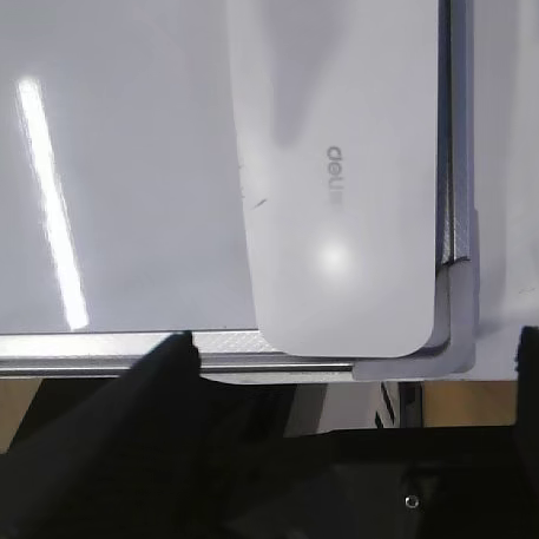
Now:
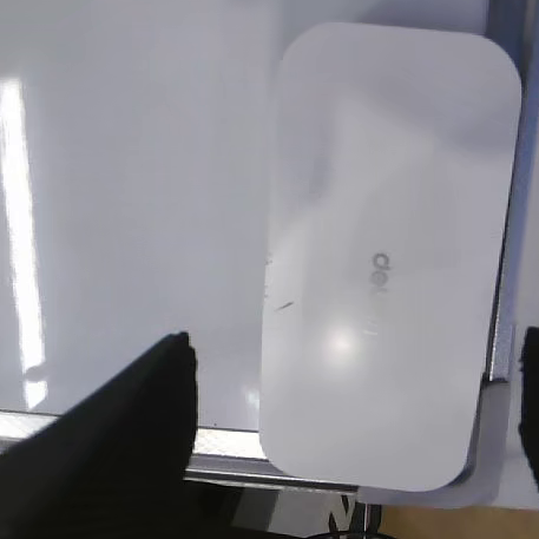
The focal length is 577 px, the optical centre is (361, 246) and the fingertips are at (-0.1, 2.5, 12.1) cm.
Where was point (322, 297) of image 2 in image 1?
[290, 192]
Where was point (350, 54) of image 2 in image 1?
out of view
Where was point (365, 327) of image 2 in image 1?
[329, 215]
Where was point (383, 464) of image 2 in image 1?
[364, 334]
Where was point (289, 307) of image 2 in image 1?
[263, 204]
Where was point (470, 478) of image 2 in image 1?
[447, 350]
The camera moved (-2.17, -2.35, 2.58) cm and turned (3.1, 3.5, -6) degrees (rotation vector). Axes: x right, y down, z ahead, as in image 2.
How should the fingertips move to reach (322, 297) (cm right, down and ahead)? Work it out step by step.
In image 1: (290, 192)
Lens distortion: small
Without the rotation = (290, 192) rotated by (-3.1, -3.5, 6) degrees = (259, 214)
Shift in y = 214 − 297 = -83 px
Pixels from centre = 214 − 246 = -32 px
Depth = (focal length × move down − pixels from centre × move ahead) ÷ shift = (577 × (-2.35) − (-32) × 2.58) ÷ (-83) = (-1355.95 − (-82.56)) ÷ (-83) = -1273.39 ÷ (-83) = 15.3 cm
Right of the camera = (x − centre x) × depth ÷ focal length = (322 − 361) × 15.3 ÷ 577 = -1.0 cm
Down from the camera = (y − centre y) × depth ÷ focal length = (297 − 246) × 15.3 ÷ 577 = 1.4 cm
Offset = (right, down, depth) − fingertips = (-1.0, 1.4, 15.3) − (-0.1, 2.5, 12.1) = (-0.9, -1.1, 3.2) cm
Between the fingers? no
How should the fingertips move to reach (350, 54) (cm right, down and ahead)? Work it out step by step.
In image 1: out of view, so can't triangulate
Depth by eye ≈ 15.0 cm
Right of the camera = (x − centre x) × depth ÷ focal length = (350 − 361) × 15.0 ÷ 577 = -0.3 cm
Down from the camera = (y − centre y) × depth ÷ focal length = (54 − 246) × 15.0 ÷ 577 = -5.0 cm
Offset = (right, down, depth) − fingertips = (-0.3, -5.0, 15.0) − (-0.1, 2.5, 12.1) = (-0.2, -7.5, 2.9) cm
Between the fingers? no
